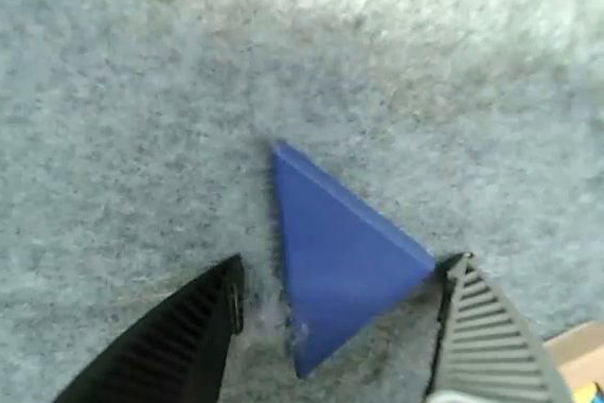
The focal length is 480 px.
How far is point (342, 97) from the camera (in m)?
0.099
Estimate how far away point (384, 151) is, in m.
0.105
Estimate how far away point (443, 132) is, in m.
0.102
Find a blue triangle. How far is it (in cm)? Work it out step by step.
Pixel: (351, 264)
Opposite edges: (284, 259), (419, 246)
Size in the image = √((419 − 284)² + (259 − 246)²) = 136 px
Actual size ≈ 3.1 cm
Depth = focal length × actual size ÷ size in the image = 480 × 3.1 ÷ 136 = 10.9 cm
